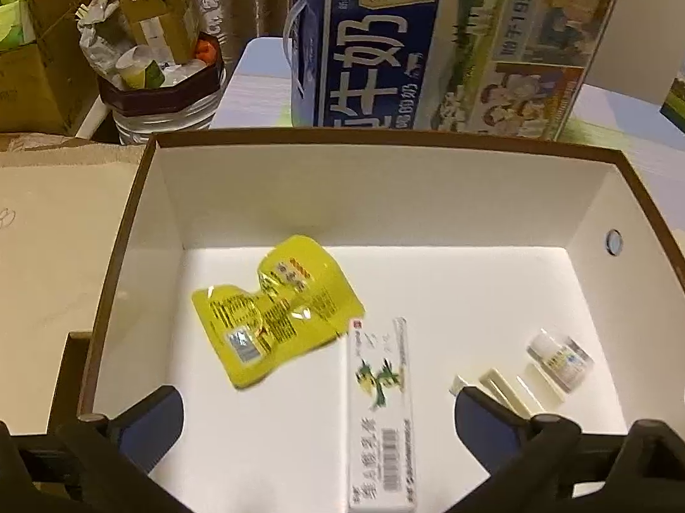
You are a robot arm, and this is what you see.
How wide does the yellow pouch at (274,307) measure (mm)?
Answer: For the yellow pouch at (274,307), the width is 67 millimetres.
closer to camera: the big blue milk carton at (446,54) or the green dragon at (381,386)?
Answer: Of the green dragon at (381,386) and the big blue milk carton at (446,54), the one nearer the lens is the green dragon.
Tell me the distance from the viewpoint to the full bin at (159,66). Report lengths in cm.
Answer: The depth of the full bin at (159,66) is 93.4 centimetres.
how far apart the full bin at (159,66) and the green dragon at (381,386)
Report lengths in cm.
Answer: The 3D distance between the full bin at (159,66) and the green dragon at (381,386) comes to 93.0 centimetres.
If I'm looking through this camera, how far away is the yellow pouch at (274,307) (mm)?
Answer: The z-distance from the camera to the yellow pouch at (274,307) is 326 millimetres.
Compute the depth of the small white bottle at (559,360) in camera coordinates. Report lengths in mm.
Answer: The estimated depth of the small white bottle at (559,360) from the camera is 306 millimetres.
